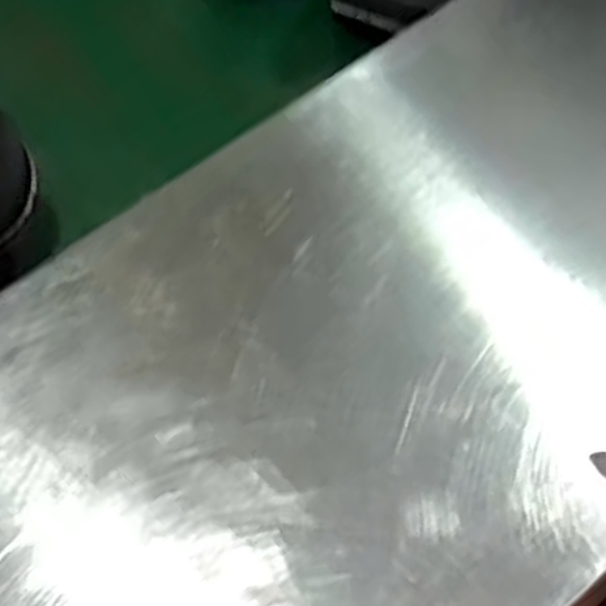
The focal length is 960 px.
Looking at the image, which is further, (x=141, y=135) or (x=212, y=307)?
(x=141, y=135)

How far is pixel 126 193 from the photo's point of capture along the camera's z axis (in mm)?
669

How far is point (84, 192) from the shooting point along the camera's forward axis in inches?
26.25

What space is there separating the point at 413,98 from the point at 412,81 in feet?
0.04

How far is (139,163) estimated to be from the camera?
0.68m

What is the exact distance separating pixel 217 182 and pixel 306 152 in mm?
69

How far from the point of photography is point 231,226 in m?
0.64

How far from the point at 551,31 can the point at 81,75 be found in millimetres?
324

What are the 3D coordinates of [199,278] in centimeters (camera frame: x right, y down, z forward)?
(-6.5, -1.4, 61.0)

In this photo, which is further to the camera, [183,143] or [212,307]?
[183,143]

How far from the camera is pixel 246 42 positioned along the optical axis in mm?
697

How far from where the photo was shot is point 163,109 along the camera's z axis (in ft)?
2.27

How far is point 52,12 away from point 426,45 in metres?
0.26

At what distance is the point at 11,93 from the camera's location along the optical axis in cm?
68.3

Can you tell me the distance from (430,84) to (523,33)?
0.226ft

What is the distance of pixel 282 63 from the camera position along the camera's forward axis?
0.69 m

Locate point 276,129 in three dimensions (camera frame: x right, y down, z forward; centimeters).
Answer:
(-1.8, -11.4, 65.7)

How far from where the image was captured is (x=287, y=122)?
0.66 metres

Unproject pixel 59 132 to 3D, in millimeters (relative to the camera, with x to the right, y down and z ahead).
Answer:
(-168, -116, 681)

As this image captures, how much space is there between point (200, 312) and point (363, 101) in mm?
190
